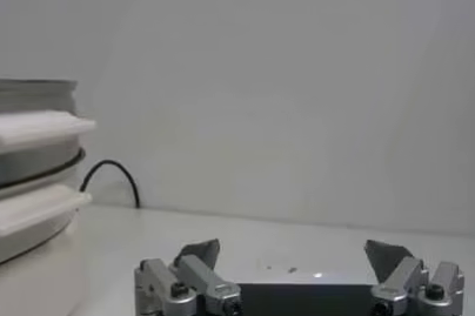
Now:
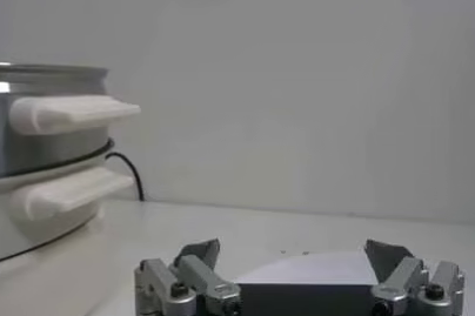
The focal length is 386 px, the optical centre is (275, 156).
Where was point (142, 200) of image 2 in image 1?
[137, 206]
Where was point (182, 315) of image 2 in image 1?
on the gripper
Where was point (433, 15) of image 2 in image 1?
[436, 10]
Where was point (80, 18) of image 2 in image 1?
[77, 24]
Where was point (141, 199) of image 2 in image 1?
[137, 205]
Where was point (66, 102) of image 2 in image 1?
[5, 122]
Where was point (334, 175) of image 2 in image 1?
[333, 182]
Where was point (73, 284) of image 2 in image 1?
[32, 304]
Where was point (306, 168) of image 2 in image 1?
[303, 175]
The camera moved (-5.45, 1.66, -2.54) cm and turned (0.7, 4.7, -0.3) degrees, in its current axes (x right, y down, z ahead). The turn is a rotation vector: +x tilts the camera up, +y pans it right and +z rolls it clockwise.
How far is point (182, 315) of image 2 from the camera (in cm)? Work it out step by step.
In image 1: it moves with the camera, so can't triangulate
Estimated depth ≈ 13.9 cm
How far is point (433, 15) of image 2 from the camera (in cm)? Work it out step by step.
In image 1: (436, 10)
Lens distortion: small
Without the rotation = (436, 10) rotated by (-0.7, -4.7, 0.3) degrees = (400, 20)
Disparity in x = 400 - 433 = -33 px
Pixels from centre = 400 - 275 = 125 px
Depth = (focal length × move right - pixels from centre × move ahead) / disparity = (386 × (-5.45) - 125 × (-2.54)) / (-33) = (-2103.7 - (-317.5)) / (-33) = -1786.2 / (-33) = 54.1 cm
